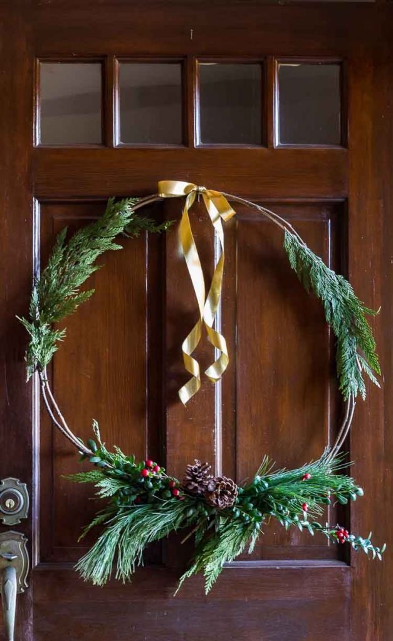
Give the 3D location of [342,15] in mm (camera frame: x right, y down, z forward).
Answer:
(282, -589, 1154)

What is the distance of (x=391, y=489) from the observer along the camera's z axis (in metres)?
1.15

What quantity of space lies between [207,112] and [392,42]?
1.26 feet

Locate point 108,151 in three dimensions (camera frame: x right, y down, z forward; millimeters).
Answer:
(-167, -321, 1139)

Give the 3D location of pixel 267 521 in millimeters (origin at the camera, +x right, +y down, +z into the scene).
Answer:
(136, 383, 1139)

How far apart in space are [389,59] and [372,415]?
2.27 ft

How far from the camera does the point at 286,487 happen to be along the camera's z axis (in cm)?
105

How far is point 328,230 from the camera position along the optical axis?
1162 millimetres

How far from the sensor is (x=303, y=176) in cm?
115

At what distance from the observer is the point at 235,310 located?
45.4 inches

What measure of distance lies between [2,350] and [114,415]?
0.24 m

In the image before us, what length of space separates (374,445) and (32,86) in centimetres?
95

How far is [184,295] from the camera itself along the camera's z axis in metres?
1.14

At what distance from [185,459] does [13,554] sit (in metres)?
0.37

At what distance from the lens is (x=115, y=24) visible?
1142 mm

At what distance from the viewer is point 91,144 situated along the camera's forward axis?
1.15 metres

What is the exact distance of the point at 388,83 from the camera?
1.16 meters

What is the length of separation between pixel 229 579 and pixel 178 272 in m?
0.59
